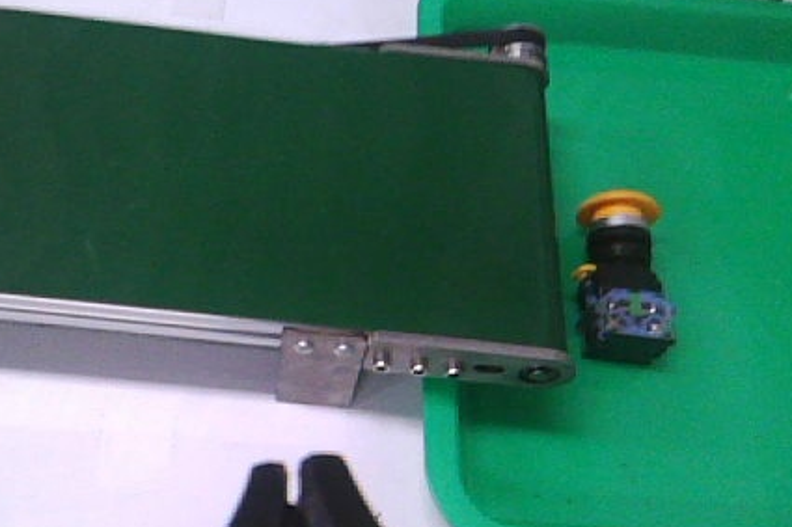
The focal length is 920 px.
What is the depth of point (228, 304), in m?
0.35
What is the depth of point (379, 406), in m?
0.40
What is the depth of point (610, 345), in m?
0.41
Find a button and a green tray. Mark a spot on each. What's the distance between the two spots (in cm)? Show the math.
Button: pixel (619, 276), depth ≈ 41.1 cm
Green tray: pixel (746, 472), depth ≈ 40.0 cm
Difference in the image plane ≈ 9.8 cm
Depth difference = 41.1 - 40.0 = 1.1 cm
Straight-line distance = √(difference in the image plane² + depth difference²) = √(9.8² + 1.1²) = 9.9 cm
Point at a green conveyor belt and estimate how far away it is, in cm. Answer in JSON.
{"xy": [114, 162], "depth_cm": 37.8}
